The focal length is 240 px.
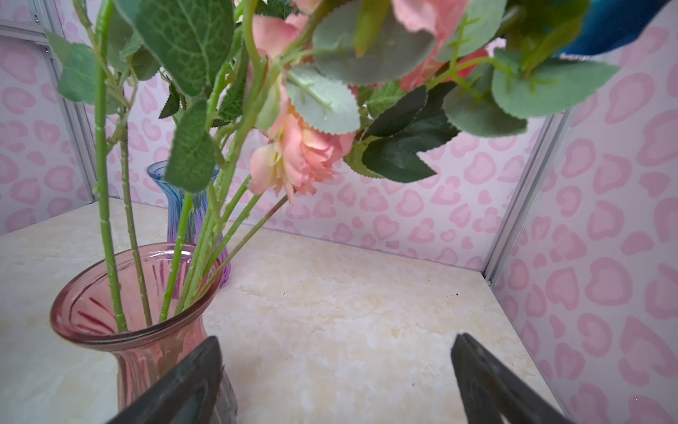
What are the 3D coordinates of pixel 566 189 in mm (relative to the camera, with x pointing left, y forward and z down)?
(-459, 472, -45)

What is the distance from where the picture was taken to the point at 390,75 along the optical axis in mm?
80

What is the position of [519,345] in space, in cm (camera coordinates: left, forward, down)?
(-33.9, 43.8, 22.9)

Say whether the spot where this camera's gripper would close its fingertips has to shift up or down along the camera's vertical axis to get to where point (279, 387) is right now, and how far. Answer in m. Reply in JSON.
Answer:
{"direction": "down", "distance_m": 0.174}

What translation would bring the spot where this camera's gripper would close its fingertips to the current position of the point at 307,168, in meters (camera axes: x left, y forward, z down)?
(0.011, 0.003, -0.068)

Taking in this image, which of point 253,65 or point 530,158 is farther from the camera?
point 530,158

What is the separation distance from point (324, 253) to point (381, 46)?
1.835 feet

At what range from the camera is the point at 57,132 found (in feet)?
2.115

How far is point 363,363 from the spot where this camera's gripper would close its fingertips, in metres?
0.327

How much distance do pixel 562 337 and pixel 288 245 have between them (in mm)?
589

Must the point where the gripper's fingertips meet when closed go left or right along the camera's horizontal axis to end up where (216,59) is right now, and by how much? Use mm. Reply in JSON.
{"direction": "left", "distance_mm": 41}

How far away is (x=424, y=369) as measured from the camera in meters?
0.374

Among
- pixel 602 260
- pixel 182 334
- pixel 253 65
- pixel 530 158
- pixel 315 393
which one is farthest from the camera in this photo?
pixel 530 158

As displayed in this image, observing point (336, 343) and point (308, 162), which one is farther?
point (336, 343)

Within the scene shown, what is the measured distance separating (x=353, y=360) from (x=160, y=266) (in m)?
0.302

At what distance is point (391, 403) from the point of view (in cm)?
32.6

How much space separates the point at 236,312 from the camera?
42.3cm

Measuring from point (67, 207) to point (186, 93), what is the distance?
0.972 metres

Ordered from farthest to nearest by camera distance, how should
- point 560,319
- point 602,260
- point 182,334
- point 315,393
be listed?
point 560,319, point 602,260, point 315,393, point 182,334

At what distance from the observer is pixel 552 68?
0.358 ft

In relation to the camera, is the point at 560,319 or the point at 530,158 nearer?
the point at 560,319

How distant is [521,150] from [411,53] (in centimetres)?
61.9

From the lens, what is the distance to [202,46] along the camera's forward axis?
3.02 inches

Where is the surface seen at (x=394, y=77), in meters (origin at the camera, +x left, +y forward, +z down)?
(-0.019, 0.080, -0.043)

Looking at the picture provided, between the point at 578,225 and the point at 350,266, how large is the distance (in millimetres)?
450

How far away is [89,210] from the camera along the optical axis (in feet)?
2.138

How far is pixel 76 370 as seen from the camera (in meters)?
0.313
